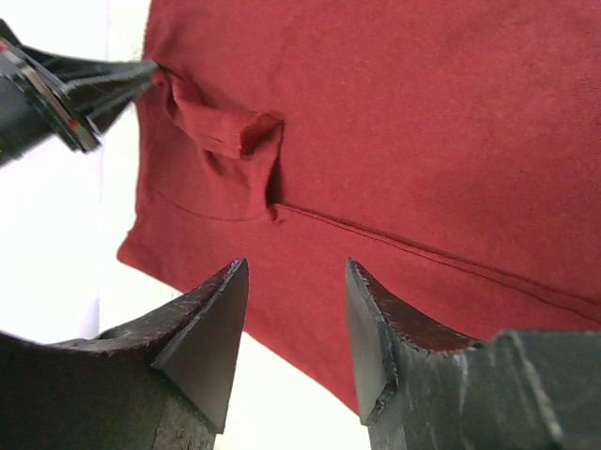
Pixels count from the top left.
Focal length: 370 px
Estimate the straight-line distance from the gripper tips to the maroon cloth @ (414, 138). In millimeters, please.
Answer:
102 mm
